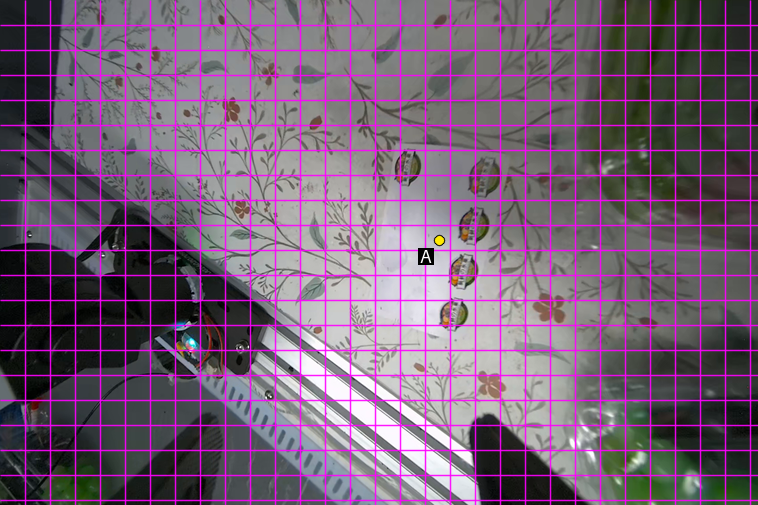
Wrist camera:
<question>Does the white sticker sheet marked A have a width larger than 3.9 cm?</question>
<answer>yes</answer>
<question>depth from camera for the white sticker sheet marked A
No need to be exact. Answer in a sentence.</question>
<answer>From the viewpoint of this photo, the white sticker sheet marked A is 21 cm away.</answer>
